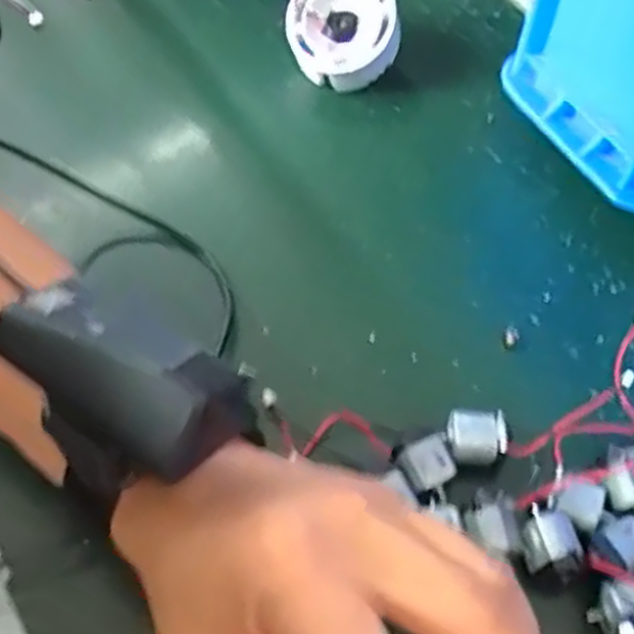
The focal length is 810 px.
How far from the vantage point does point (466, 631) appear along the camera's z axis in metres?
0.190

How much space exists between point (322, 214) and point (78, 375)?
0.641 feet

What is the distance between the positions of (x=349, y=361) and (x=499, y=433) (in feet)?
0.239

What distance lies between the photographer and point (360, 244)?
0.373 meters

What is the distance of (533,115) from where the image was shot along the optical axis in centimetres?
38.7

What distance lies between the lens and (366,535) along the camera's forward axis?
19.8cm

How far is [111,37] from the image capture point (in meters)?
0.448

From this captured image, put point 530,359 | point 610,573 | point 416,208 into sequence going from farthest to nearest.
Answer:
point 416,208 → point 530,359 → point 610,573

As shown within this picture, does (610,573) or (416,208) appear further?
(416,208)

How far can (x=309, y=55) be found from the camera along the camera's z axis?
41.8 centimetres

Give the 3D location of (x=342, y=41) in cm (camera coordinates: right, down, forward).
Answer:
(1.3, -14.3, 42.8)

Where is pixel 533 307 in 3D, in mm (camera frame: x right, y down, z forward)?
(96, -4, 358)

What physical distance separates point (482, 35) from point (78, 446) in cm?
34.3

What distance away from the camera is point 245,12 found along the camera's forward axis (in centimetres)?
47.2

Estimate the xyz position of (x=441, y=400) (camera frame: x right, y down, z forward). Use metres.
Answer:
(0.052, 0.035, 0.335)

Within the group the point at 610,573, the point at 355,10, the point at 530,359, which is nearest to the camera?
the point at 610,573

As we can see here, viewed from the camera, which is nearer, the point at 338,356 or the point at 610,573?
the point at 610,573

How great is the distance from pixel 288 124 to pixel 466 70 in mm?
104

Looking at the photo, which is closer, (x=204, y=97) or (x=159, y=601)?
(x=159, y=601)

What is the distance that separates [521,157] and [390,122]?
0.069 meters

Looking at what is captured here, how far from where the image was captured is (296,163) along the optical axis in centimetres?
40.5

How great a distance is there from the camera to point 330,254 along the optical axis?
37.4cm
